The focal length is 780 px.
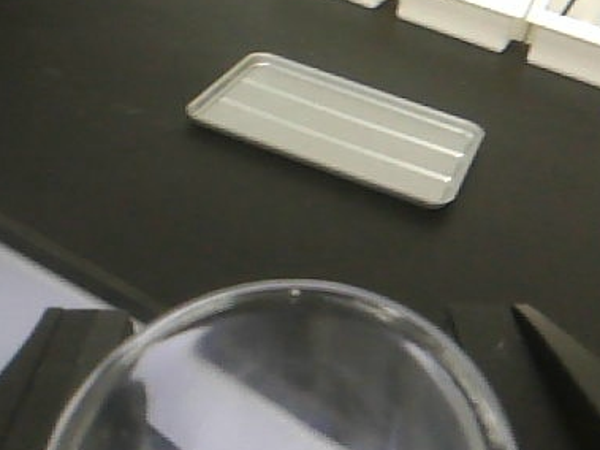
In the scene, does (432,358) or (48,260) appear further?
(48,260)

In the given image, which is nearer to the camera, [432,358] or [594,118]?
[432,358]

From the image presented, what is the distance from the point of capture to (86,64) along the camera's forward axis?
0.717 meters

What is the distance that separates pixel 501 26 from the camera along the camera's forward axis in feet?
2.799

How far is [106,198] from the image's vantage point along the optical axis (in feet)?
1.862

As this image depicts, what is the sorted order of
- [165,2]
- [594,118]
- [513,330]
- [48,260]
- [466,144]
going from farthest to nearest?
[165,2], [594,118], [466,144], [48,260], [513,330]

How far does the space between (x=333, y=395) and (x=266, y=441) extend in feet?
0.035

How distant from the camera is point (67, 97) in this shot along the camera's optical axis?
66.7 cm

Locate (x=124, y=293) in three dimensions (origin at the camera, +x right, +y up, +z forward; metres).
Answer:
(-0.112, -0.043, 0.500)

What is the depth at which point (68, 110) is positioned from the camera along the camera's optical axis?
0.652 meters

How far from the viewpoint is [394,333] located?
0.107 metres

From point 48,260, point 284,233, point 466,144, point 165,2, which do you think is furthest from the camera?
point 165,2

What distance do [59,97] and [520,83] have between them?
0.470m

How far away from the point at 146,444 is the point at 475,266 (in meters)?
0.493

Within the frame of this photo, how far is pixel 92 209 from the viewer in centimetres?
55.6

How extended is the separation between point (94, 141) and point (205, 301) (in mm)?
540

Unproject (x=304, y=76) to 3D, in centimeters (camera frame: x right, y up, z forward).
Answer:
(0.5, 14.3, 74.7)

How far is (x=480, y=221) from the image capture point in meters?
0.619

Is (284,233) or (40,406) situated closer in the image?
(40,406)

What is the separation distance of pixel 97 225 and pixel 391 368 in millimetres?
464

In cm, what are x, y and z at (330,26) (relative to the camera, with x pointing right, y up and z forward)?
(3.4, 22.3, 86.3)

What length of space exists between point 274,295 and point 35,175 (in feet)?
1.670

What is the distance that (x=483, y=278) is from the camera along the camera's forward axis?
56.5cm
